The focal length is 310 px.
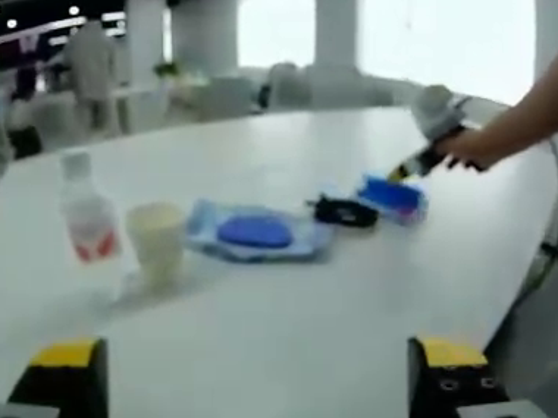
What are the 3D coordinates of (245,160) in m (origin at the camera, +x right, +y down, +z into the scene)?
(-0.081, -0.121, 0.768)

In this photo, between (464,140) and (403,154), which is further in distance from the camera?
(403,154)

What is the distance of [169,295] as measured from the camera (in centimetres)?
33.3

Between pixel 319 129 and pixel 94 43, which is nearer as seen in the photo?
pixel 319 129

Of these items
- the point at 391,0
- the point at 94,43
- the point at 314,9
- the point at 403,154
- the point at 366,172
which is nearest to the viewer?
the point at 366,172

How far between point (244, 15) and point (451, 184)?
4.561 meters

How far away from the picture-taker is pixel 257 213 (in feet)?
1.607

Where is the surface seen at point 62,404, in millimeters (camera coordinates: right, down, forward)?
(-59, 55, 59)

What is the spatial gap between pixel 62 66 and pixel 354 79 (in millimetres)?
2414

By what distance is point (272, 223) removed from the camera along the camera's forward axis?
0.468m

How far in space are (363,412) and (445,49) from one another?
276.6 centimetres

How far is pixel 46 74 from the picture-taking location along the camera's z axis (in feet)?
7.314

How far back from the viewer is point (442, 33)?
2.064 metres

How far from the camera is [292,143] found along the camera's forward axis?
94.7 cm

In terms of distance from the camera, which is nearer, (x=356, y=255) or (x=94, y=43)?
(x=356, y=255)

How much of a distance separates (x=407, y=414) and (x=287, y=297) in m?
0.187

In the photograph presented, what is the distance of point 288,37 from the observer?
358.0 centimetres

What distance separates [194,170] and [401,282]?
20.26 inches

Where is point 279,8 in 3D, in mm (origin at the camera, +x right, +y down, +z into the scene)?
(64, -2657, 3524)

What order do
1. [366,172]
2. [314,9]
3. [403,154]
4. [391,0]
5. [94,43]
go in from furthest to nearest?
[314,9], [391,0], [94,43], [403,154], [366,172]

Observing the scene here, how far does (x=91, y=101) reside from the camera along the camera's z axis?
2.276 meters

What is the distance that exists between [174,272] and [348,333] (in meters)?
0.210

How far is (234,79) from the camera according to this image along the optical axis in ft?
5.558
